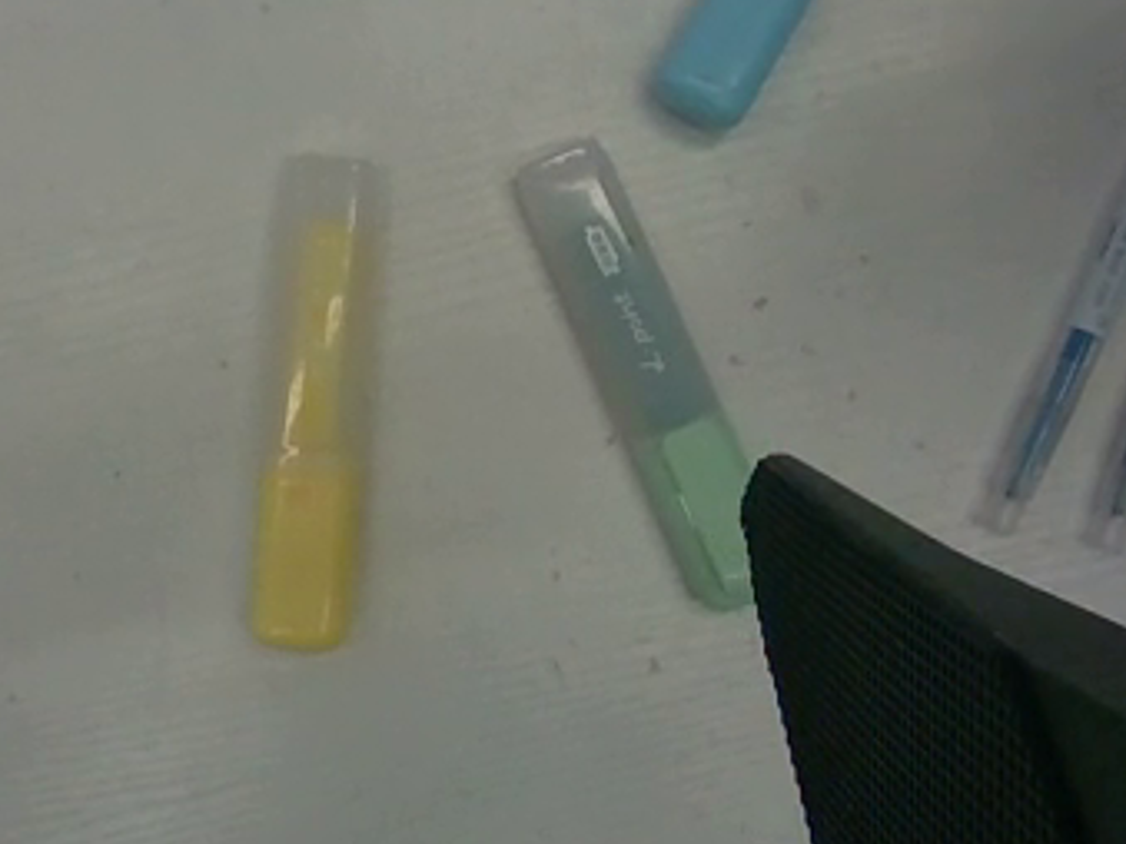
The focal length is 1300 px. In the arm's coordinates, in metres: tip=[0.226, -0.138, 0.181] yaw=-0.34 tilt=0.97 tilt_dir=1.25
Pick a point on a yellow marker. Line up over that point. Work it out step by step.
Yellow marker: at (307, 566)
Going straight down, the gripper lands at: (393, 525)
Offset right in the image ≈ -0.020 m
Offset up in the image ≈ -0.009 m
Image right, in the arm's axes = (cos(yaw), sin(yaw)) = (cos(-0.34), sin(-0.34)) = (0.943, -0.333)
Image up, in the arm's axes = (-sin(yaw), cos(yaw)) = (0.333, 0.943)
Move = offset right × image right + offset up × image up = -0.020 × (0.943, -0.333) + (-0.009) × (0.333, 0.943) = (-0.022, -0.002) m
Goal = tip + move = (0.226, -0.138) + (-0.022, -0.002) = (0.204, -0.140) m
Distance to move = √((-0.022)² + (-0.002)²) = 0.022 m
Lined up to begin with (within 0.02 m)? 0.022 ≥ 0.02, so no
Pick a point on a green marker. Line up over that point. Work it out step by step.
Green marker: at (602, 267)
Going straight down, the gripper lands at: (393, 525)
Offset right in the image ≈ 0.051 m
Offset up in the image ≈ 0.063 m
Image right, in the arm's axes = (cos(yaw), sin(yaw)) = (cos(-0.34), sin(-0.34)) = (0.943, -0.333)
Image up, in the arm's axes = (-sin(yaw), cos(yaw)) = (0.333, 0.943)
Move = offset right × image right + offset up × image up = 0.051 × (0.943, -0.333) + 0.063 × (0.333, 0.943) = (0.069, 0.042) m
Goal = tip + move = (0.226, -0.138) + (0.069, 0.042) = (0.295, -0.096) m
Distance to move = √(0.069² + 0.042²) = 0.081 m
Lined up to begin with (within 0.02 m)? 0.081 ≥ 0.02, so no
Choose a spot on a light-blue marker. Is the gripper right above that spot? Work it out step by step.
Light-blue marker: at (719, 58)
Going straight down, the gripper lands at: (393, 525)
Offset right in the image ≈ 0.078 m
Offset up in the image ≈ 0.110 m
Image right, in the arm's axes = (cos(yaw), sin(yaw)) = (cos(-0.34), sin(-0.34)) = (0.943, -0.333)
Image up, in the arm's axes = (-sin(yaw), cos(yaw)) = (0.333, 0.943)
Move = offset right × image right + offset up × image up = 0.078 × (0.943, -0.333) + 0.110 × (0.333, 0.943) = (0.110, 0.078) m
Goal = tip + move = (0.226, -0.138) + (0.110, 0.078) = (0.336, -0.060) m
Distance to move = √(0.110² + 0.078²) = 0.135 m
Lined up (within 0.02 m)? 0.135 ≥ 0.02, so no
